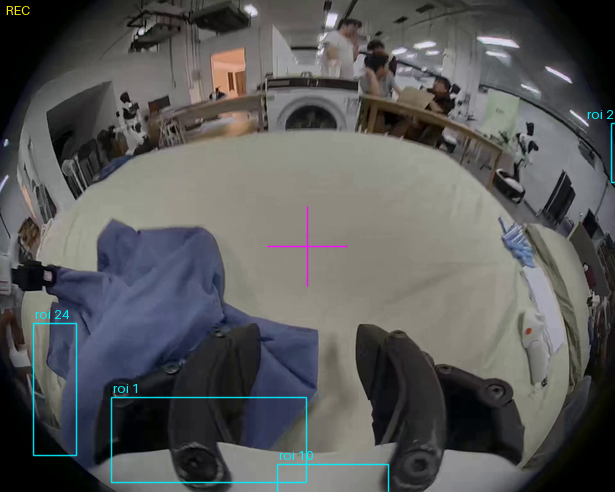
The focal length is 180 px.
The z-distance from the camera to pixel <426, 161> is 20in.
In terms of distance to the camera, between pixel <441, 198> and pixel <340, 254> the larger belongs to pixel <441, 198>.
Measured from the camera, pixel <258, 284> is 7in away.
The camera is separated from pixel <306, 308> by 7in.
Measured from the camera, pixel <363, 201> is 12in away.
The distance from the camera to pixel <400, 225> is 10in.
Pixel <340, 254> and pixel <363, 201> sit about 5in from each other.
